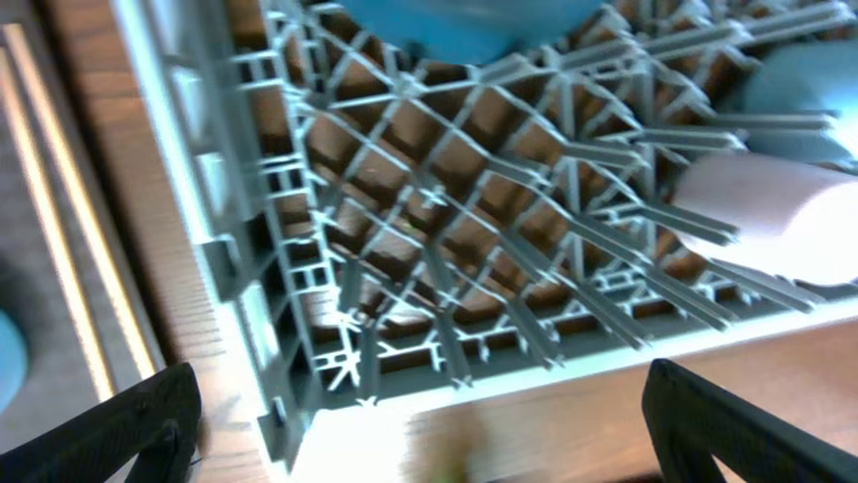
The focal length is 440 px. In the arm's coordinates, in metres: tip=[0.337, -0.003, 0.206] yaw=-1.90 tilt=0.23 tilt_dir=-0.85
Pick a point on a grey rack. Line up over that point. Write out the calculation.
Grey rack: pixel (323, 309)
Where the gripper would land: (390, 225)
Offset right in the image ≈ -0.048 m
Offset up in the image ≈ -0.063 m
Image right, in the arm's axes = (cos(yaw), sin(yaw)) = (cos(-1.90), sin(-1.90)) = (-0.323, -0.946)
Image up, in the arm's axes = (-sin(yaw), cos(yaw)) = (0.946, -0.323)
Move = offset right * image right + offset up * image up = -0.048 * (-0.323, -0.946) + (-0.063) * (0.946, -0.323) = (-0.044, 0.066) m
Target = tip + move = (0.337, -0.003) + (-0.044, 0.066) = (0.293, 0.063) m
Distance to move = sqrt((-0.044)^2 + 0.066^2) = 0.079 m
Lined up before moving (within 0.02 m)? 0.079 >= 0.02, so no
